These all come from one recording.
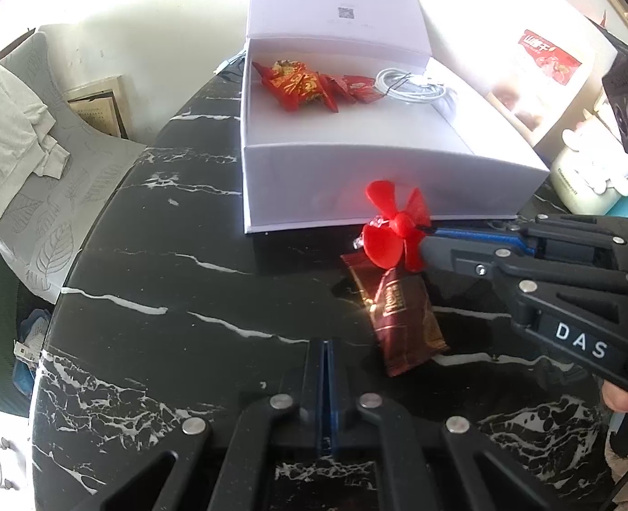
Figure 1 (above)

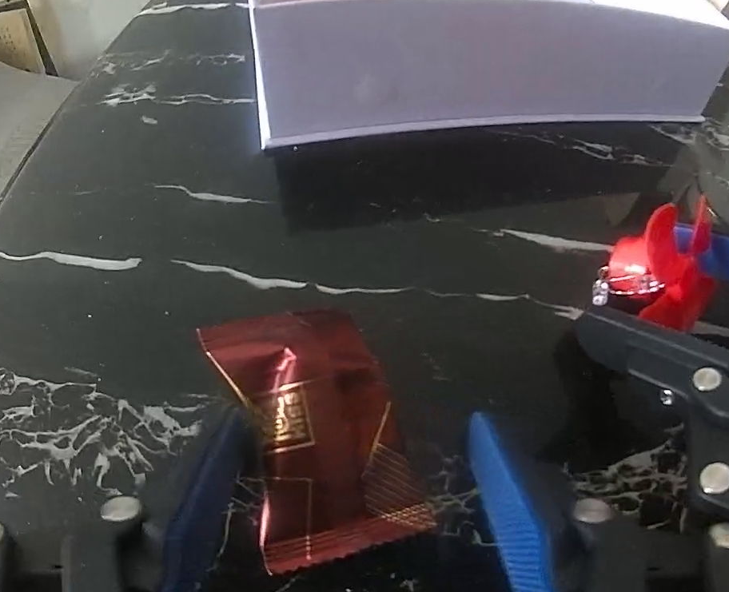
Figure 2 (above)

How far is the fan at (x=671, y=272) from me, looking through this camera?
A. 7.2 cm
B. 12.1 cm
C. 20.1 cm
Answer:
B.
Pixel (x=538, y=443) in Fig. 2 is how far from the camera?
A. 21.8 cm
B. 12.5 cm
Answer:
B.
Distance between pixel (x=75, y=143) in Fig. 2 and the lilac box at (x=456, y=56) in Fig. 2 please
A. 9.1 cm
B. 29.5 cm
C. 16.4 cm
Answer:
C.
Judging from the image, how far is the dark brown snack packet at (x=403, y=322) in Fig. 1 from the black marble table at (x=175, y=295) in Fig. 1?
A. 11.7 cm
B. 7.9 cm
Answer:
A.
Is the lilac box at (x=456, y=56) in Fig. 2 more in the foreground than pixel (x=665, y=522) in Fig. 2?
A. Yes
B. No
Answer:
B.
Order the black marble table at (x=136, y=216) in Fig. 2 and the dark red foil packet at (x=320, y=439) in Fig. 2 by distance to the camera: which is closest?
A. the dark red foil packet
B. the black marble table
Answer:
A.
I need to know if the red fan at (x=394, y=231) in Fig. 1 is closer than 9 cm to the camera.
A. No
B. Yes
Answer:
A.
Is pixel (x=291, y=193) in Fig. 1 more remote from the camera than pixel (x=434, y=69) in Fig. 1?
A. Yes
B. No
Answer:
B.
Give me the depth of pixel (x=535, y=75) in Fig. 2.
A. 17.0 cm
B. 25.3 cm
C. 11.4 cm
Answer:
A.
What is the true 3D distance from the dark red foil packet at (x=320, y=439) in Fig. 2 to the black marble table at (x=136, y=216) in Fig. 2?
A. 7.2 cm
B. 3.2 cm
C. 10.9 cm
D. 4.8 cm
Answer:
C.
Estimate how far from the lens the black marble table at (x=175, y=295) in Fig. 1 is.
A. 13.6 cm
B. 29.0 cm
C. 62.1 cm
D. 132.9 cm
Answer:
A.
